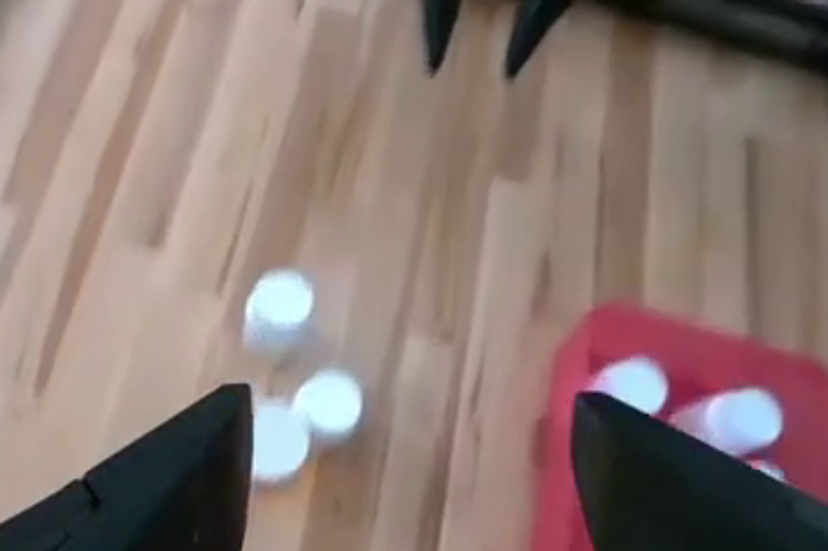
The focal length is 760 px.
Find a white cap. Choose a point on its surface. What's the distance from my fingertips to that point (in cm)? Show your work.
Where the fingertips would meet: at (426, 431), depth ≈ 11.0 cm
White cap: at (282, 433), depth ≈ 42.6 cm
Forward = object depth − fingertip depth = 42.6 − 11.0 = 31.6 cm
Right of the fingertips ≈ -5.2 cm
Down from the fingertips ≈ 5.7 cm
Total distance = √(forward² + right² + down²) = √(31.6² + (-5.2)² + 5.7²) = 32.5 cm
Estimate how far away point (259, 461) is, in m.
0.42
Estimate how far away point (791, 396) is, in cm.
51.9
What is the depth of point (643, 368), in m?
0.48
